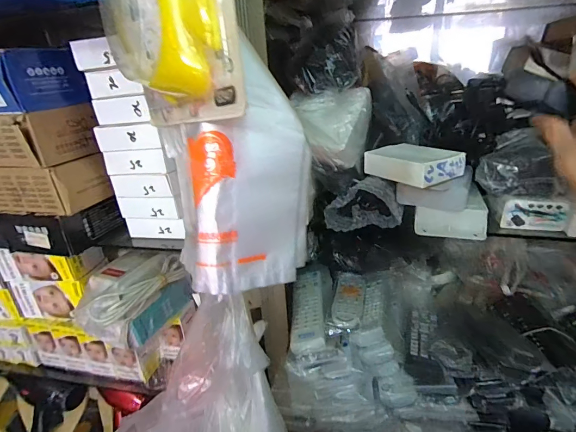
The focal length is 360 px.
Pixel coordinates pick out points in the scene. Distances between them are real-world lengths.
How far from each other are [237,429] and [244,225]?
0.598 ft

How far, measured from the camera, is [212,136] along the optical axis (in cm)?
23.8

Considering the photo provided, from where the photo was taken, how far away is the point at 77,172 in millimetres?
458

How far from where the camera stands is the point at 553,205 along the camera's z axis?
423 millimetres

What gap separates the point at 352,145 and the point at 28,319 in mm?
640

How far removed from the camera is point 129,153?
1.497 feet

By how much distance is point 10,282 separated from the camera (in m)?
0.625

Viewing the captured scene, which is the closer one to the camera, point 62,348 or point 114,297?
point 114,297

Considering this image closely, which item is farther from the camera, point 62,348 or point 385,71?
point 62,348

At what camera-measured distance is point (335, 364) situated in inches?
18.49

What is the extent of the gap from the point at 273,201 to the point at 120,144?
280mm

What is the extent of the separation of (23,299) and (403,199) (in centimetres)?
65.5

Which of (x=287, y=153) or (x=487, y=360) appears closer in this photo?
(x=287, y=153)

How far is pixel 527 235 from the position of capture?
1.460 ft

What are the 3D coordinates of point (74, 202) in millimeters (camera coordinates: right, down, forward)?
(-267, -18, 457)

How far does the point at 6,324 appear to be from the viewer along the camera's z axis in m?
0.673

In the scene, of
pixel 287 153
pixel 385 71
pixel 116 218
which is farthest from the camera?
pixel 116 218

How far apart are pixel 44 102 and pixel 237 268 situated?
1.074 feet

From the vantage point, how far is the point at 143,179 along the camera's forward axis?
1.542 feet

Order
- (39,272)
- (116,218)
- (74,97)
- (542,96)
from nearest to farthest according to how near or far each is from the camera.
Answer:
1. (542,96)
2. (74,97)
3. (116,218)
4. (39,272)

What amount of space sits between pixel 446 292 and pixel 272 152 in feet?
1.672

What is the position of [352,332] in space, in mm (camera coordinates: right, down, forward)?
(90, 162, 500)

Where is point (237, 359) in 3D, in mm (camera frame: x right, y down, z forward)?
(-43, 122, 309)
